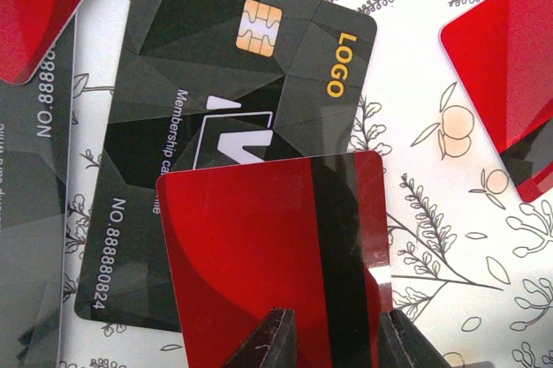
Relative to the black credit card at x=11, y=117, the red credit card at x=526, y=43 is on the right in the image.
the on-screen vertical direction for getting the red credit card at x=526, y=43 to the black credit card at x=11, y=117 is down
